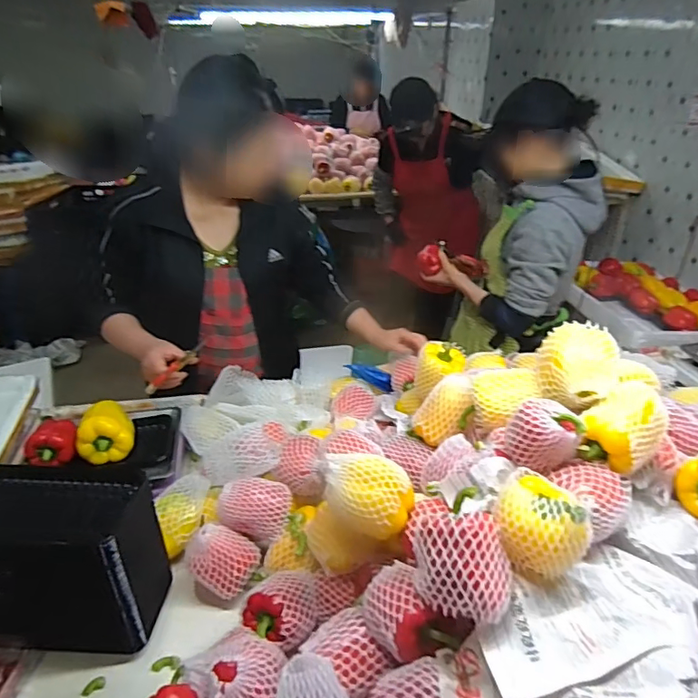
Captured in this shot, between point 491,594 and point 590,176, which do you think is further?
point 590,176

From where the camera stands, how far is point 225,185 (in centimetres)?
109.8

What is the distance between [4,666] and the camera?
706mm

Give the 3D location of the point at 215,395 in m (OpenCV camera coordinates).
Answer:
(-0.301, 0.105, 1.141)

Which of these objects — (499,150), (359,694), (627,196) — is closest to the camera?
(359,694)

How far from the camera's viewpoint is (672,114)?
6.383 ft

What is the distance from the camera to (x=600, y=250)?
7.905ft

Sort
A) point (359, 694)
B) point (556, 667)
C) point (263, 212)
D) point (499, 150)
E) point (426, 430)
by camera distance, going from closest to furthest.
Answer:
point (556, 667)
point (359, 694)
point (426, 430)
point (263, 212)
point (499, 150)

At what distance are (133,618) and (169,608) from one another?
0.099 meters

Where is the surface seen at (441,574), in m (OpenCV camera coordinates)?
(0.099, 0.241, 0.541)

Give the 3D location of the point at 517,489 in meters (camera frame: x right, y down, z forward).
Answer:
(0.193, 0.162, 0.581)

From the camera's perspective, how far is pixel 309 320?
4.471ft

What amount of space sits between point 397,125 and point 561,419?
194.4 cm

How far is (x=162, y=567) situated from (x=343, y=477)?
0.355 meters

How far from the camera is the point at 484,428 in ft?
2.620

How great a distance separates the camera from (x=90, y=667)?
2.398 ft

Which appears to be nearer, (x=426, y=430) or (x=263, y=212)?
(x=426, y=430)

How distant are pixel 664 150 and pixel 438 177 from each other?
0.913m

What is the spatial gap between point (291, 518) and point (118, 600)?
0.880 feet

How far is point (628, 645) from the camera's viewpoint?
0.513 metres

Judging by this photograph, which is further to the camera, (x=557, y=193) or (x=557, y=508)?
(x=557, y=193)

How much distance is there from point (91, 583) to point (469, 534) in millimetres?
507

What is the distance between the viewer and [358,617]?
0.623 meters
